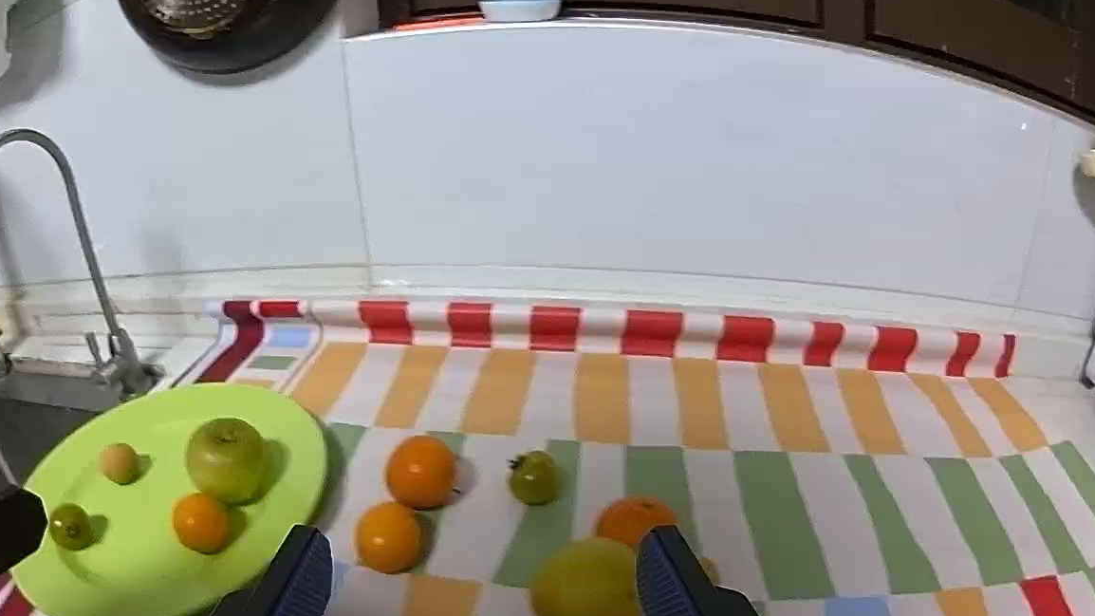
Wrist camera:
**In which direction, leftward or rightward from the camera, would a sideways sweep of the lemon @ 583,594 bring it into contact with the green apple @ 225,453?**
Leftward.

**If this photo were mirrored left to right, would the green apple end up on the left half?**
No.

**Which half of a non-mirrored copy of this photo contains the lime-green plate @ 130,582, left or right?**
Left.

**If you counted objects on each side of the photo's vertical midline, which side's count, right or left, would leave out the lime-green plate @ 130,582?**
Right.

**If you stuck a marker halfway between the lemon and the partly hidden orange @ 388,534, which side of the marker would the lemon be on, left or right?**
Right.

